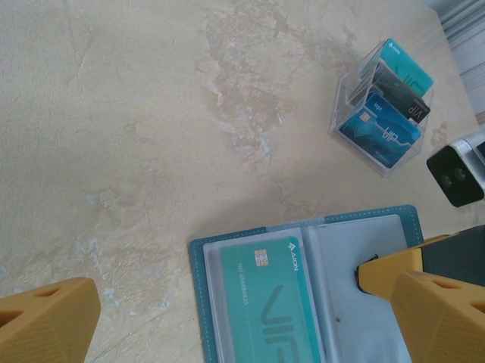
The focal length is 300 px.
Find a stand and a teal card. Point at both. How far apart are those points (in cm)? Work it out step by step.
Stand: pixel (364, 148), depth: about 35.5 cm
Teal card: pixel (261, 303), depth: about 19.8 cm
Gap in the image plane: about 18.1 cm
Depth gap = 35.5 - 19.8 = 15.7 cm
Distance = sqrt(gap in the image plane^2 + depth gap^2) = sqrt(18.1^2 + 15.7^2) = 24.0 cm
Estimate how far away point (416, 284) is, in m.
0.079
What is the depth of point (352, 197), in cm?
33.3
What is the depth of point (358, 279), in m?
0.202
